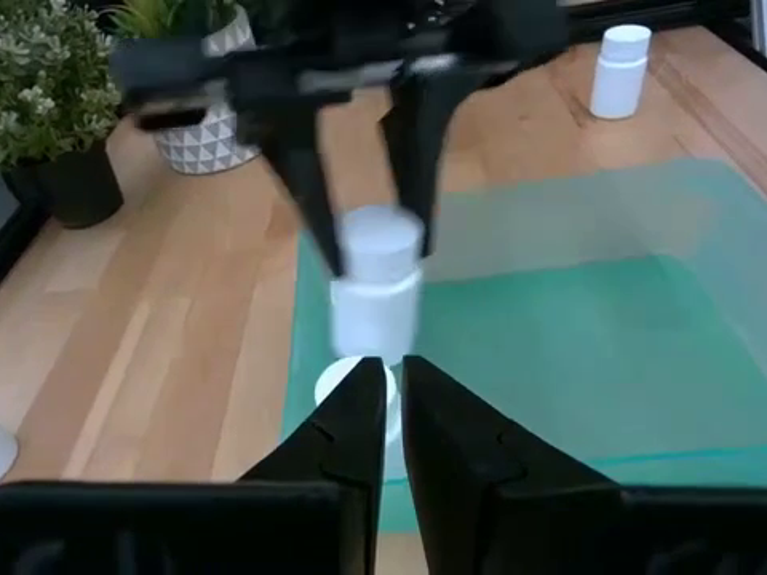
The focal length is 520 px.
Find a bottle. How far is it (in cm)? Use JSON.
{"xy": [620, 71], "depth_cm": 45.3}
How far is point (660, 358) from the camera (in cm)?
28.9
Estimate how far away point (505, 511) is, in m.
0.056
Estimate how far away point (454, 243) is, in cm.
34.4
